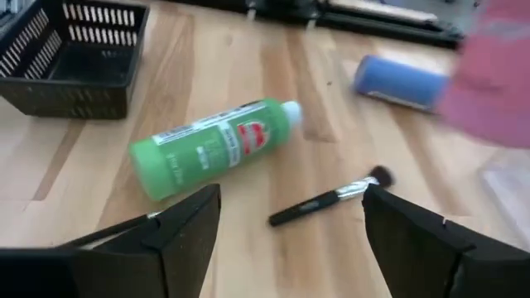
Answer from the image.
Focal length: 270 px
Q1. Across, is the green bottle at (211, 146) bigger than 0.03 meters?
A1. Yes

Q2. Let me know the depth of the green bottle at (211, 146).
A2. Around 212 millimeters

